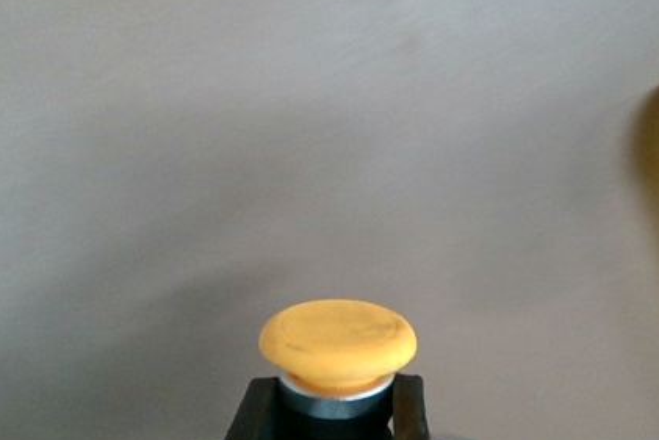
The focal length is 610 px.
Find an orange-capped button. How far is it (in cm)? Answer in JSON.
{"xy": [342, 346], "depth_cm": 14.4}
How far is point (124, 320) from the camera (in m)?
0.287
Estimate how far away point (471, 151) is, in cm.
29.3
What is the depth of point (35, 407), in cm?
28.9
